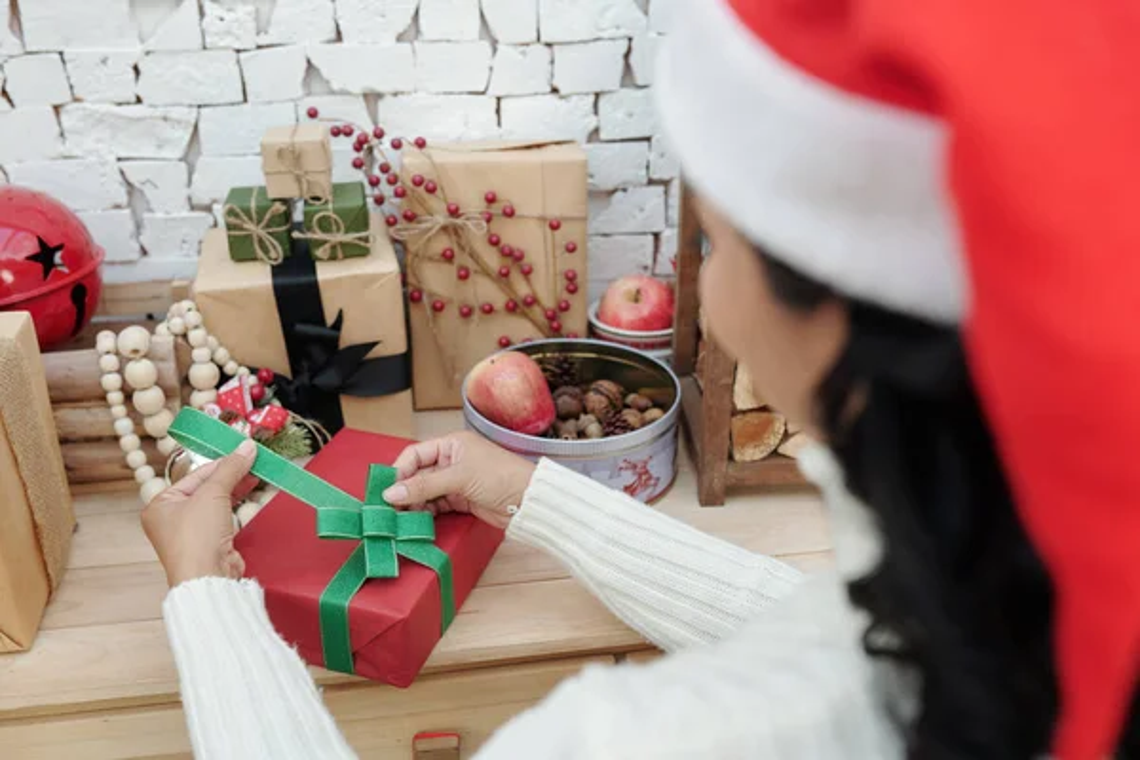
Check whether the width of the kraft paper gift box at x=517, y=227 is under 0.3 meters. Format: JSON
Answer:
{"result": true}
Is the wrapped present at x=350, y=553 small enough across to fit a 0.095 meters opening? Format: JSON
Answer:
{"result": false}
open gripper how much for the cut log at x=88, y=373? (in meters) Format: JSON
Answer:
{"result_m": 0.05}
